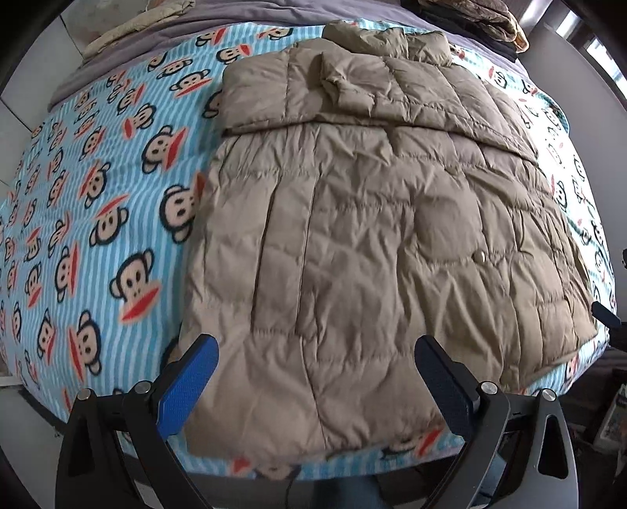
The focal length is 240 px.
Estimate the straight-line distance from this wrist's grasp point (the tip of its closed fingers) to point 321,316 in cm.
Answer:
5.3

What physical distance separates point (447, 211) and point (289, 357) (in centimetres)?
19.7

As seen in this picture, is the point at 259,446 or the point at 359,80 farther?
the point at 359,80

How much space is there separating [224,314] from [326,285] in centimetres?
8.7

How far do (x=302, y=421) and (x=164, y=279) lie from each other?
19.3cm

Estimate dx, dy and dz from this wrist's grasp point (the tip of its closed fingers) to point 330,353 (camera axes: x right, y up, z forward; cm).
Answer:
(1.0, -3.0, 4.4)

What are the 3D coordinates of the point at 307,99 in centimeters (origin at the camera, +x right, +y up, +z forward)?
(-1.2, 20.1, 24.1)

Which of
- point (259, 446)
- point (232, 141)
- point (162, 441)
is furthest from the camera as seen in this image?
point (232, 141)

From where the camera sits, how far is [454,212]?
0.21 meters

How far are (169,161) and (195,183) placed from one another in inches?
2.75

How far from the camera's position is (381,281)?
0.19 metres

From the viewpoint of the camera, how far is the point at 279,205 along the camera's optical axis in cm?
20.9

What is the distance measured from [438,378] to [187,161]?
13.00 inches

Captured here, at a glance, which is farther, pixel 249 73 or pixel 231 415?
pixel 249 73

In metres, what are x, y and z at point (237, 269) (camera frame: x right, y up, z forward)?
(-0.067, -0.002, 0.196)

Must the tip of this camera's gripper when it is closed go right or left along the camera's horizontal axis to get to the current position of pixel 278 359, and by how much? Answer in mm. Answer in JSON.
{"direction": "left", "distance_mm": 29}

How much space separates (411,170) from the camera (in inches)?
8.77

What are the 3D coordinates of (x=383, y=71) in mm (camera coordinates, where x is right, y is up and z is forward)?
(91, 272, 245)

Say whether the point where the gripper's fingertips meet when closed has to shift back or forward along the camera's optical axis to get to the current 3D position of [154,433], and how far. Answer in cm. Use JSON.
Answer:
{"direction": "back", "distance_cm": 8.8}

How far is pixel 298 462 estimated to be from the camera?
144mm

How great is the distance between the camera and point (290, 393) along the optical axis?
0.16 m

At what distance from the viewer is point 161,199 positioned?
237mm

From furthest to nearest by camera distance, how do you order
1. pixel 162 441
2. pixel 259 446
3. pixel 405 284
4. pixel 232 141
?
pixel 232 141 → pixel 405 284 → pixel 259 446 → pixel 162 441

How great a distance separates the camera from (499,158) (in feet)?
0.83

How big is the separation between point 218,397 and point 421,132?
0.35 m

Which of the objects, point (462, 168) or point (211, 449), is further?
point (462, 168)

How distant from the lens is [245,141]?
237mm
